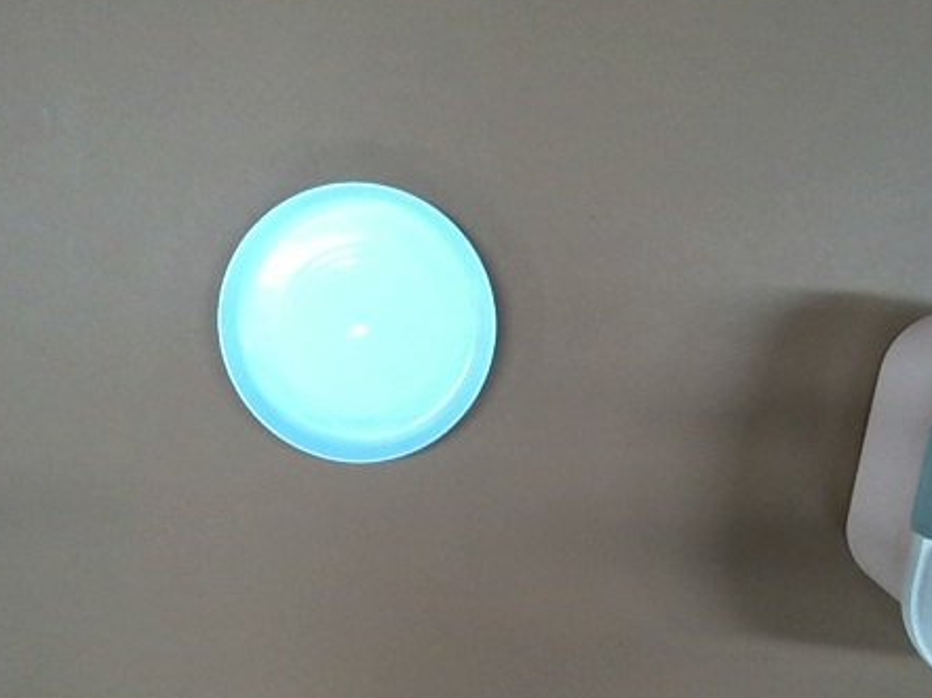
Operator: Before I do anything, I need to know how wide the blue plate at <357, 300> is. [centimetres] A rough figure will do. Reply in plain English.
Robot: Somewhere near 19cm.
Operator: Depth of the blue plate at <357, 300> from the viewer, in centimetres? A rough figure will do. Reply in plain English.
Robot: About 55cm.
